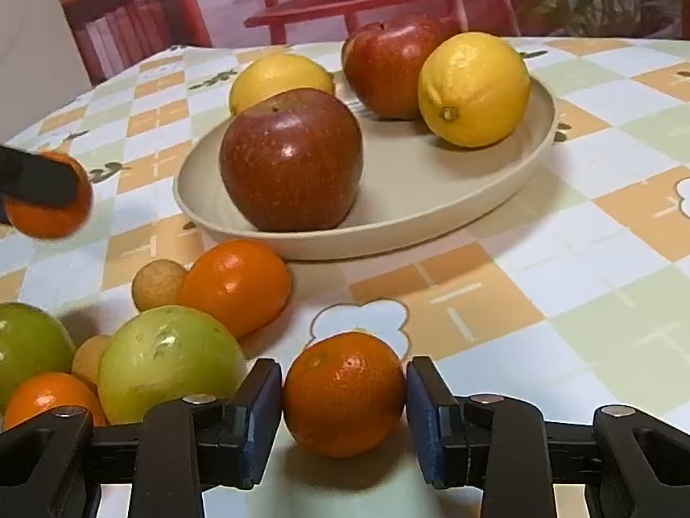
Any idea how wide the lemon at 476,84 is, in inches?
I'd estimate 2.1 inches.
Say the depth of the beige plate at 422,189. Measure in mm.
Estimated at 278 millimetres.
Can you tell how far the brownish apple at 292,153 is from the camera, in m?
The brownish apple at 292,153 sits about 0.232 metres away.
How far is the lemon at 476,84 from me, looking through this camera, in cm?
I'd say 26.6 centimetres.
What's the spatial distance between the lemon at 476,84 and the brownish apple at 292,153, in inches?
My estimate is 3.7 inches.
